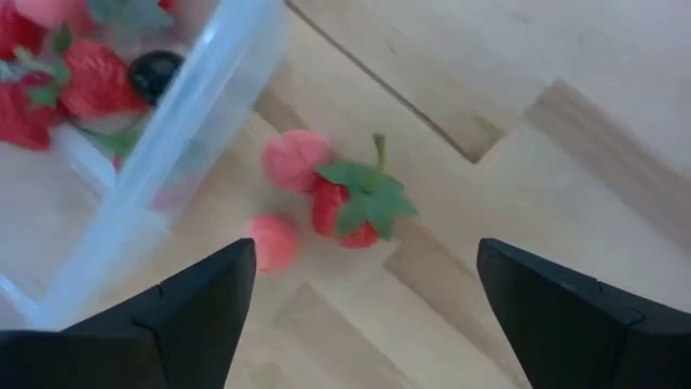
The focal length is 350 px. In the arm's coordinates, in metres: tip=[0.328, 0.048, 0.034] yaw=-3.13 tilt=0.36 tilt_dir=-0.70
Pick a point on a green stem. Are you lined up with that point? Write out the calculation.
Green stem: pixel (380, 139)
Where the gripper would land: (388, 237)
Gap right in the picture ≈ -0.008 m
Gap up in the picture ≈ 0.036 m
Picture right, in the arm's axes = (cos(yaw), sin(yaw)) = (cos(-3.13), sin(-3.13)) = (-1.000, -0.012)
Picture up, in the arm's axes = (-sin(yaw), cos(yaw)) = (0.012, -1.000)
Move = gap right · picture right + gap up · picture up = -0.008 · (-1.000, -0.012) + 0.036 · (0.012, -1.000) = (0.008, -0.036) m
Goal = tip + move = (0.328, 0.048) + (0.008, -0.036) = (0.336, 0.012) m
Length of the move = √(0.008² + (-0.036)²) = 0.037 m
Lined up (within 0.02 m)? 0.037 ≥ 0.02, so no
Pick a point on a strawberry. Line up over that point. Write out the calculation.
Strawberry: pixel (361, 200)
Where the gripper would land: (388, 237)
Gap right in the picture ≈ -0.010 m
Gap up in the picture ≈ 0.013 m
Picture right, in the arm's axes = (cos(yaw), sin(yaw)) = (cos(-3.13), sin(-3.13)) = (-1.000, -0.012)
Picture up, in the arm's axes = (-sin(yaw), cos(yaw)) = (0.012, -1.000)
Move = gap right · picture right + gap up · picture up = -0.010 · (-1.000, -0.012) + 0.013 · (0.012, -1.000) = (0.010, -0.013) m
Goal = tip + move = (0.328, 0.048) + (0.010, -0.013) = (0.338, 0.035) m
Length of the move = √(0.010² + (-0.013)²) = 0.016 m
Lined up before the move (within 0.02 m)? 0.016 < 0.02, so yes
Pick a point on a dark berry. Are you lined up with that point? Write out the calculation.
Dark berry: pixel (154, 68)
Where the gripper would land: (388, 237)
Gap right in the picture ≈ -0.097 m
Gap up in the picture ≈ 0.065 m
Picture right, in the arm's axes = (cos(yaw), sin(yaw)) = (cos(-3.13), sin(-3.13)) = (-1.000, -0.012)
Picture up, in the arm's axes = (-sin(yaw), cos(yaw)) = (0.012, -1.000)
Move = gap right · picture right + gap up · picture up = -0.097 · (-1.000, -0.012) + 0.065 · (0.012, -1.000) = (0.098, -0.064) m
Goal = tip + move = (0.328, 0.048) + (0.098, -0.064) = (0.426, -0.016) m
Length of the move = √(0.098² + (-0.064)²) = 0.117 m
Lined up (within 0.02 m)? 0.117 ≥ 0.02, so no
